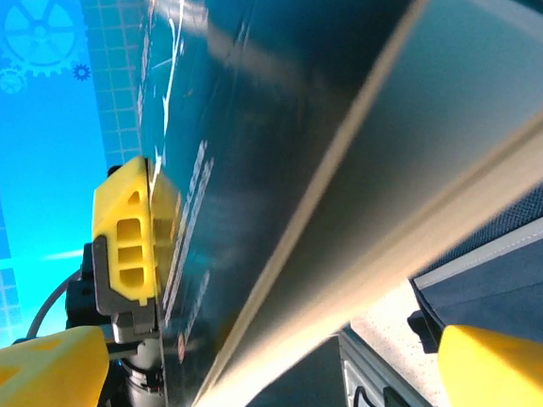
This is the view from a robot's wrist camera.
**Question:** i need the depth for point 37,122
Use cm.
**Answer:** About 66.0 cm from the camera.

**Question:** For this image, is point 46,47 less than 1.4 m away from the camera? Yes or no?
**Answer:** Yes.

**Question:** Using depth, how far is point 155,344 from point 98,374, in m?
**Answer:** Just about 0.124 m.

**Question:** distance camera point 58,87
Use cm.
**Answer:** 66.5 cm.

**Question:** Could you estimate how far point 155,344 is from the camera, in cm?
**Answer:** Depth: 20.1 cm.

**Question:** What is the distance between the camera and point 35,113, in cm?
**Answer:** About 65.9 cm from the camera.

